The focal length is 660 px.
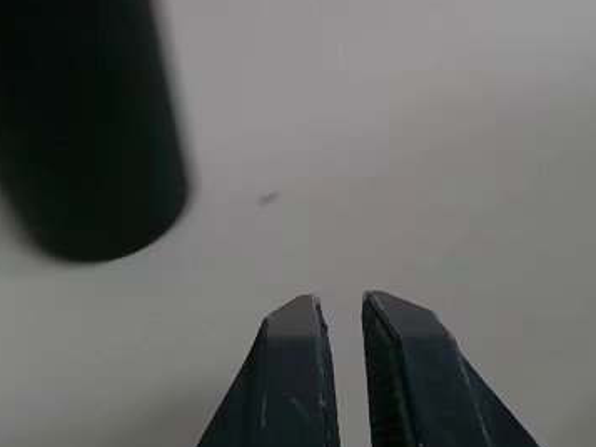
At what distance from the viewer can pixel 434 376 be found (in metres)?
0.072

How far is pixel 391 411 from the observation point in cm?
7.2

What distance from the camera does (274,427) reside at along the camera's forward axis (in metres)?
0.065

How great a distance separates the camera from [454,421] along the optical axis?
0.066m

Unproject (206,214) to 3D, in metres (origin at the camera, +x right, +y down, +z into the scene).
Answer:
(-0.029, -0.003, 0.209)

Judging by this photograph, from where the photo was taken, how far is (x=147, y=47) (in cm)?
16.8

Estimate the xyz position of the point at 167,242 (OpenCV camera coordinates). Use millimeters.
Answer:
(-40, 6, 202)

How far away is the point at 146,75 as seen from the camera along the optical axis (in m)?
0.172

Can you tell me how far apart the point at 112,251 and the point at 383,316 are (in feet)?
0.434

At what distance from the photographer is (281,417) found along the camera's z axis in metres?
0.066

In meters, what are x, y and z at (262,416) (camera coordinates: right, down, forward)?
(-0.004, 0.020, 0.067)

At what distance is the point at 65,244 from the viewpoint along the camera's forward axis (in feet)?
0.657

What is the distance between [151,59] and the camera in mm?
171
